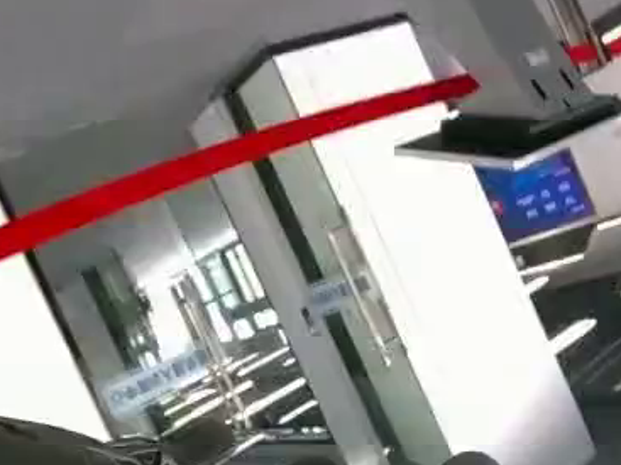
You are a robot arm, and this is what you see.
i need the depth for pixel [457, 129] 61.4 in
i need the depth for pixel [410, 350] 137.4 in
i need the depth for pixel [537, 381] 150.7 in
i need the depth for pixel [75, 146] 137.3 in
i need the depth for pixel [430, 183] 150.1 in
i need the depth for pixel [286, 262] 158.9 in
